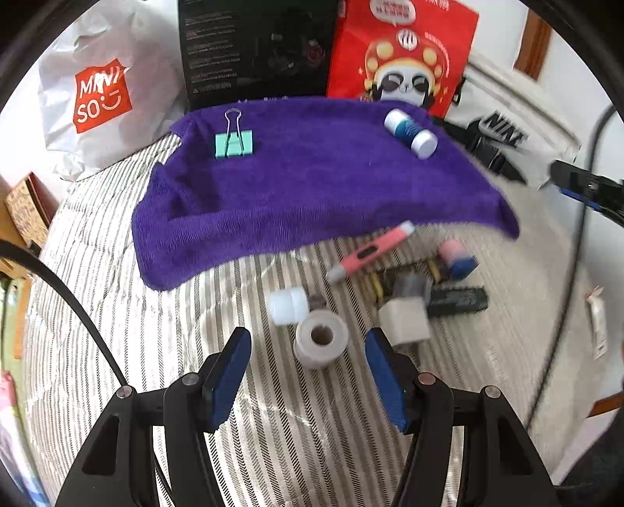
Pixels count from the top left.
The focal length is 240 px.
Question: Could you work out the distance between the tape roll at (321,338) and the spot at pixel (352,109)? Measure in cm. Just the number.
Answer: 30.6

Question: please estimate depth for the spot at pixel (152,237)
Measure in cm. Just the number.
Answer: 14.2

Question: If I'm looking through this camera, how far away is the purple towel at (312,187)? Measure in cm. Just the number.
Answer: 21.3

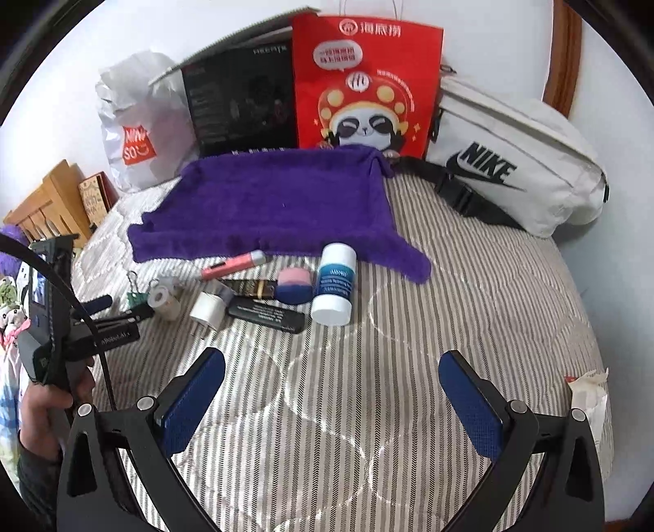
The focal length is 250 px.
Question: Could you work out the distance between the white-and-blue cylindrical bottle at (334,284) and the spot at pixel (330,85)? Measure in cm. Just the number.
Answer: 31.9

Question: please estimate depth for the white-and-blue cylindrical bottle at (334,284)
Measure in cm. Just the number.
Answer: 22.8

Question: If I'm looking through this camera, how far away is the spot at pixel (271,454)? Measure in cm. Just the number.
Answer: 16.2

